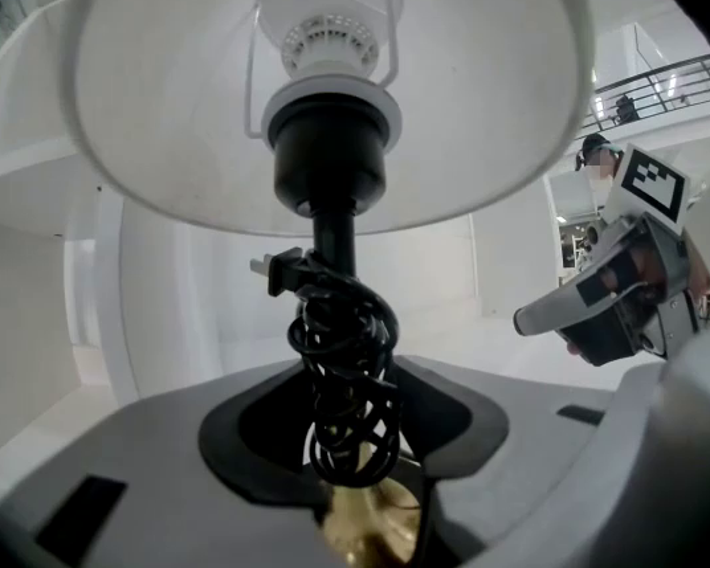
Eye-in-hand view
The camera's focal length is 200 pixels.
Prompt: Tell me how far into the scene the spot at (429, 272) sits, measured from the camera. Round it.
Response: approximately 0.48 metres

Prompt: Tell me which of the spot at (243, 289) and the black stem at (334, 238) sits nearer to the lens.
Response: the black stem at (334, 238)

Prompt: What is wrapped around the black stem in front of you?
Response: Cord

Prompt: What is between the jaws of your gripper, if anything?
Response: A table lamp

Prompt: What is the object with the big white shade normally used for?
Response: Lighting a room

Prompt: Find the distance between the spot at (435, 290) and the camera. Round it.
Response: approximately 0.49 metres

